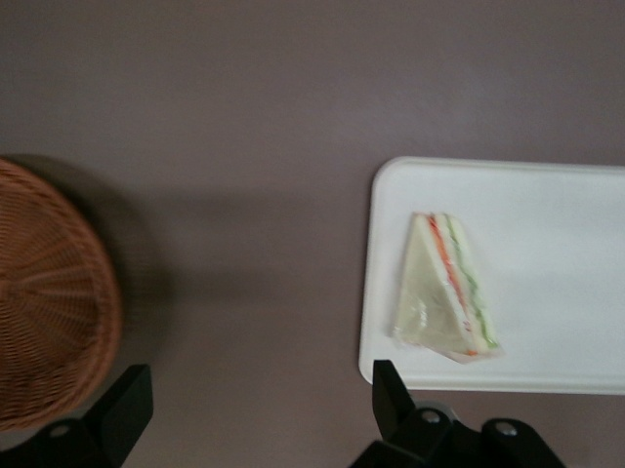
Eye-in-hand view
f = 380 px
Check whether the reddish-brown wicker basket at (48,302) sits less than 60 cm away from the jaw tips. Return JSON. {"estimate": true}
Check whether the sandwich sits less than 20 cm away from the jaw tips. Return JSON. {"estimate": false}
Check whether the tray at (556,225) sits less than 29 cm away from the jaw tips. Return JSON. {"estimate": false}
